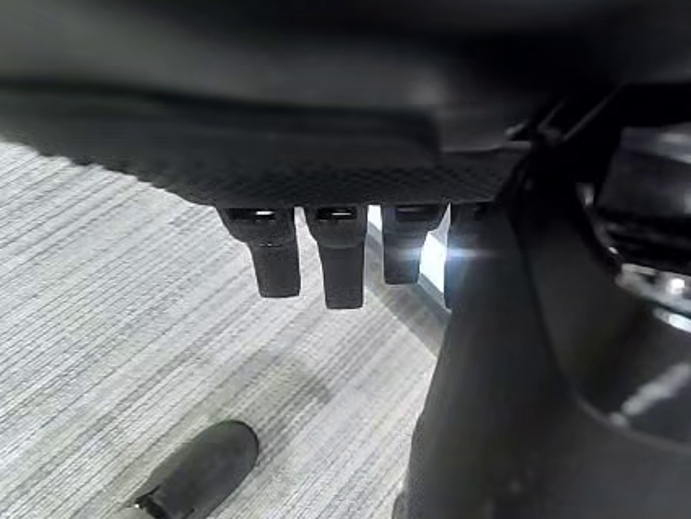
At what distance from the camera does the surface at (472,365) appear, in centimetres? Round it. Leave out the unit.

7

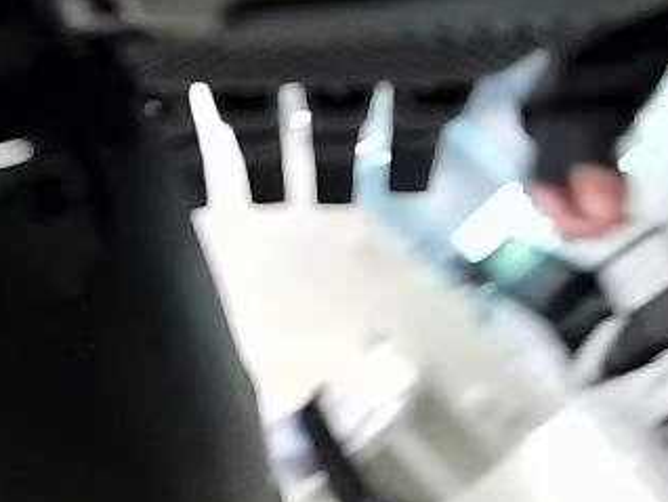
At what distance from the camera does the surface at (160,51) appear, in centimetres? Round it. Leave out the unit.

7

